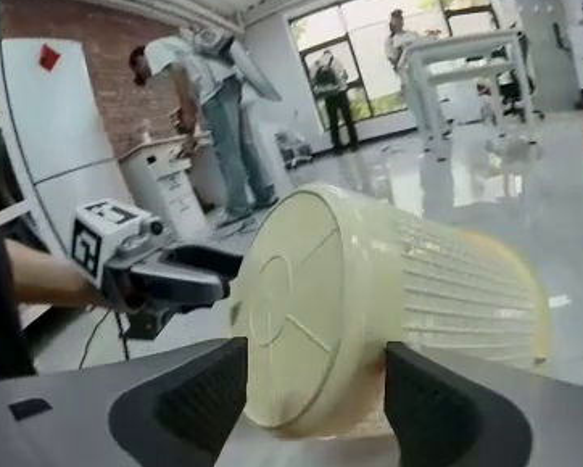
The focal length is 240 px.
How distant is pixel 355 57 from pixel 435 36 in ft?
9.098

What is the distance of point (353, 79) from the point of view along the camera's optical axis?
370.5 cm

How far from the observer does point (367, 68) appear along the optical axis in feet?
11.616

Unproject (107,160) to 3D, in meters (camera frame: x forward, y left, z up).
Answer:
(1.299, 1.150, 0.440)

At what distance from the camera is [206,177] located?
2.541 metres

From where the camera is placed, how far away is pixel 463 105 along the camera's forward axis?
2.891m

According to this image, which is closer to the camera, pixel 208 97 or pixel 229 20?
pixel 208 97

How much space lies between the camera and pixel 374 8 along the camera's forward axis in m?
3.033

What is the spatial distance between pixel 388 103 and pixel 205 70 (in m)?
3.570

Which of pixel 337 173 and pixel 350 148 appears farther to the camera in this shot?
pixel 350 148

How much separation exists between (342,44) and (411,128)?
6.281ft

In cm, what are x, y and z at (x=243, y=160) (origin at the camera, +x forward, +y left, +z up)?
(162.5, 33.1, 50.1)

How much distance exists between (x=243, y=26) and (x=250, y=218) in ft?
13.365

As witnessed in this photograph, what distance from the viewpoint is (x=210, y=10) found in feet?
9.780

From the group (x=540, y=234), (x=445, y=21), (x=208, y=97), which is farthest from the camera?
(x=445, y=21)

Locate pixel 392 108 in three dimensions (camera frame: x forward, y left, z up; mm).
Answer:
(3710, -1726, 2193)

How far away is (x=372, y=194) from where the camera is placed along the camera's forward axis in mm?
1253

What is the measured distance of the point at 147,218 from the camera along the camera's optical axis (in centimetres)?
26.6

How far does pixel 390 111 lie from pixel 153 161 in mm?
3800

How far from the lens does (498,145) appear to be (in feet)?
4.446

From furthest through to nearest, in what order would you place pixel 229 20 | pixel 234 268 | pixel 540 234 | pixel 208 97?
pixel 229 20
pixel 208 97
pixel 540 234
pixel 234 268

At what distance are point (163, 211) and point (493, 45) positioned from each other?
2.719 m

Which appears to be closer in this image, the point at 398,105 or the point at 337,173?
the point at 337,173
